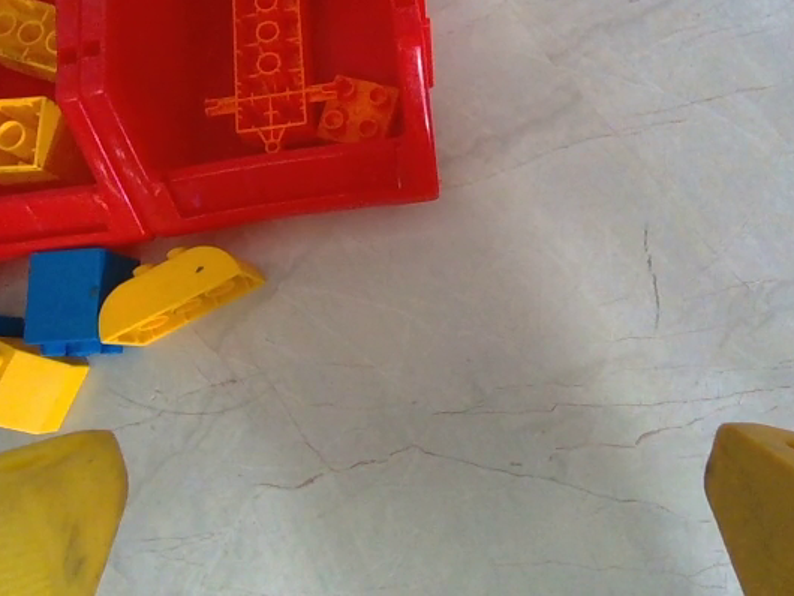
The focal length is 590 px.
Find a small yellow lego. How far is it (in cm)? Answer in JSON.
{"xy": [11, 30], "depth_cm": 27.9}
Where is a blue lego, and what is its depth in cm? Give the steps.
Position in the image: (71, 282)
Edges: (76, 355), (85, 249)
Span in the image = sqrt((85 - 76)^2 + (355 - 249)^2) = 106 px
Real span: about 4.4 cm
Distance from the camera = focal length * real span / span in the image = 590 * 4.4 / 106 = 24.5 cm
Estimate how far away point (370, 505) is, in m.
0.241
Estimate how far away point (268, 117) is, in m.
0.257
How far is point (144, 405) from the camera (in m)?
0.259
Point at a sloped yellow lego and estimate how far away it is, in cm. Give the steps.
Position in the image: (167, 295)
Edges: (99, 328), (234, 258)
Span in the image = sqrt((234 - 99)^2 + (328 - 258)^2) = 152 px
Real span: about 6.2 cm
Distance from the camera = focal length * real span / span in the image = 590 * 6.2 / 152 = 24.1 cm
